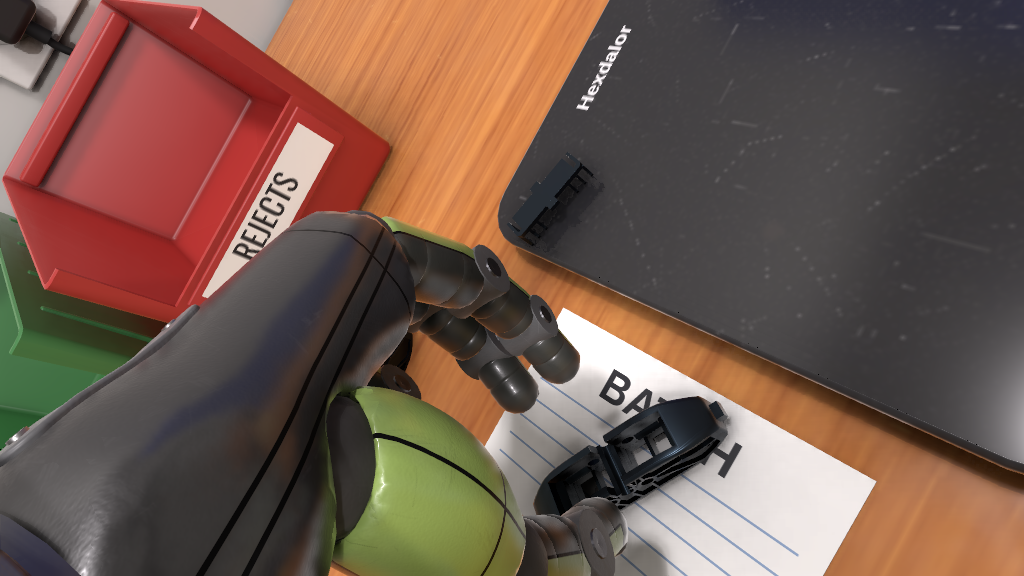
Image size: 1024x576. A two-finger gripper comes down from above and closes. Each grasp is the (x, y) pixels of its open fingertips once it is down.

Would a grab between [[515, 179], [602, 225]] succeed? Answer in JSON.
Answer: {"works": true}

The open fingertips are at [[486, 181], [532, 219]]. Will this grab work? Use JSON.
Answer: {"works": false, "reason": "finger_hits_object"}

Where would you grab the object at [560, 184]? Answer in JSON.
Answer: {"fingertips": [[527, 185], [584, 222]]}

